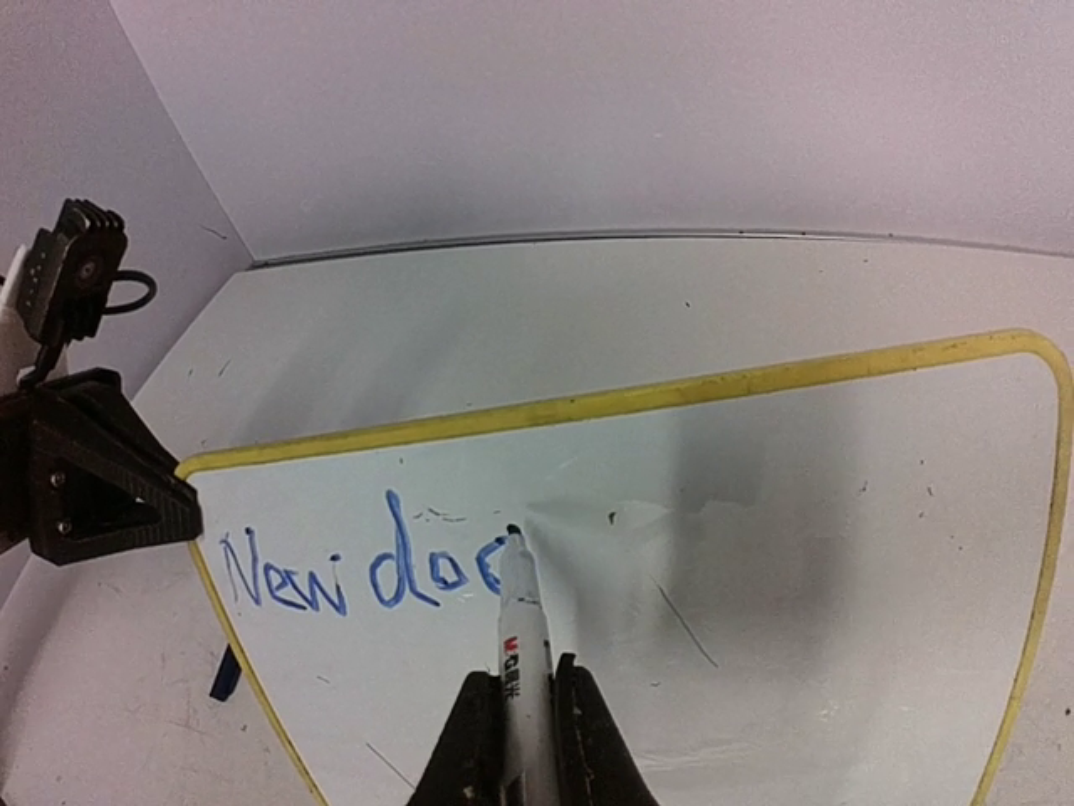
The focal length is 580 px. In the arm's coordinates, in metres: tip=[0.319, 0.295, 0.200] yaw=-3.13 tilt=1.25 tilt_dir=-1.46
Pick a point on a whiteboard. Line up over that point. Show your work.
Whiteboard: pixel (792, 570)
Spot straight below the gripper: (643, 796)
Error right in the image ≈ 0.059 m
Error up in the image ≈ 0.038 m
Image right, in the arm's axes = (cos(yaw), sin(yaw)) = (cos(-3.13), sin(-3.13)) = (-1.000, -0.012)
Image up, in the arm's axes = (-sin(yaw), cos(yaw)) = (0.012, -1.000)
Move = error right × image right + error up × image up = 0.059 × (-1.000, -0.012) + 0.038 × (0.012, -1.000) = (-0.059, -0.039) m
Target = tip + move = (0.319, 0.295) + (-0.059, -0.039) = (0.260, 0.256) m
Length of the move = √((-0.059)² + (-0.039)²) = 0.071 m
Already lined up (within 0.02 m)? 0.071 ≥ 0.02, so no
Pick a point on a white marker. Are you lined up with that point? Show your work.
White marker: pixel (531, 785)
Spot straight below the gripper: (643, 796)
Error right in the image ≈ 0.006 m (measured parallel to the ground, though from here the point appears left of the landing spot)
Error up in the image ≈ -0.019 m
Image right, in the arm's axes = (cos(yaw), sin(yaw)) = (cos(-3.13), sin(-3.13)) = (-1.000, -0.012)
Image up, in the arm's axes = (-sin(yaw), cos(yaw)) = (0.012, -1.000)
Move = error right × image right + error up × image up = 0.006 × (-1.000, -0.012) + (-0.019) × (0.012, -1.000) = (-0.006, 0.019) m
Target = tip + move = (0.319, 0.295) + (-0.006, 0.019) = (0.313, 0.314) m
Length of the move = √((-0.006)² + 0.019²) = 0.01992 m
Lined up (within 0.02 m)? 0.01992 < 0.02, so yes
